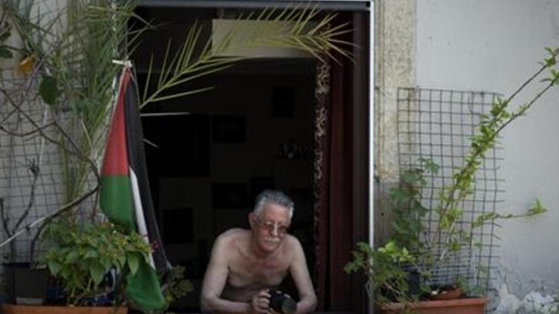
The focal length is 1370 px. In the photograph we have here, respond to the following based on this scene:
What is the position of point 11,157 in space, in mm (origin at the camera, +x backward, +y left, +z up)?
(-7710, 1502, -5)

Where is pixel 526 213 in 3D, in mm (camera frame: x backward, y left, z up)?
(-8105, -1454, -333)

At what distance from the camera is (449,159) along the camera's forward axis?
26.4 ft

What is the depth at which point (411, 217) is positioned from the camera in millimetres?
7708

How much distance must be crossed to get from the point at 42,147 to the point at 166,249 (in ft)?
8.35

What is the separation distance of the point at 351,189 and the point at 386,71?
0.73 metres

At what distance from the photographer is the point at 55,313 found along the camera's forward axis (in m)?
7.28

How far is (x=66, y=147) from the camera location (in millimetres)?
7633

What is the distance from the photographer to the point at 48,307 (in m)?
7.28

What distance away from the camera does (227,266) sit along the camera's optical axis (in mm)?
7816

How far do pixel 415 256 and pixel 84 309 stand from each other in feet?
6.06

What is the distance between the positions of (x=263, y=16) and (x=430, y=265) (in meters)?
1.75

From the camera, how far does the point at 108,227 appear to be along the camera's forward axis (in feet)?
24.0

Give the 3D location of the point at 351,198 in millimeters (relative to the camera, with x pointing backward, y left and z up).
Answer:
(-8102, -424, -245)

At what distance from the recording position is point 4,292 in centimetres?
763

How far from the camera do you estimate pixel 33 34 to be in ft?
25.1

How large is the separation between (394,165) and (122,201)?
164cm

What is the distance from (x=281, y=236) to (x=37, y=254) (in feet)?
4.45
